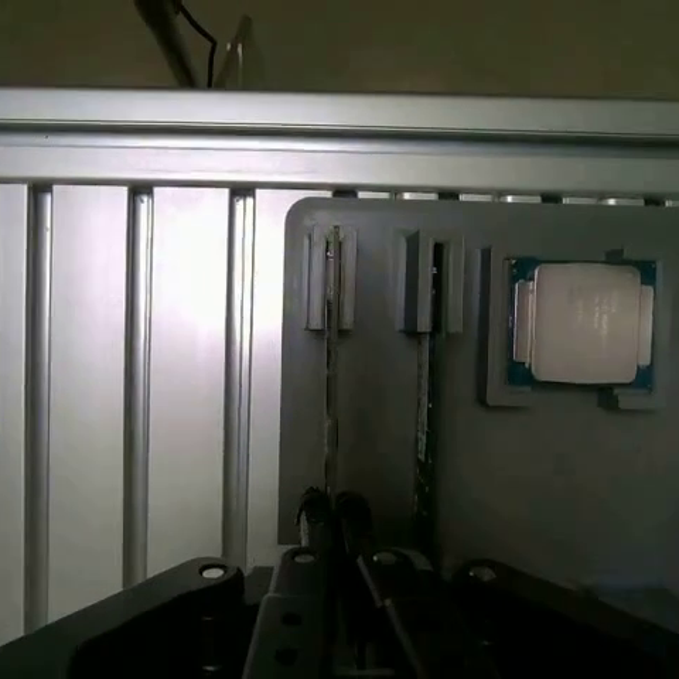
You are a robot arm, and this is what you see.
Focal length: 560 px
Input: Is the breadth of the square silver processor chip smaller than 2cm? Answer yes or no.
Output: No
Input: How much distance separates the camera from the square silver processor chip? A rough figure will do.
Output: About 19cm
Input: distance from camera to the grey holder? A rough figure will do.
Output: About 21cm
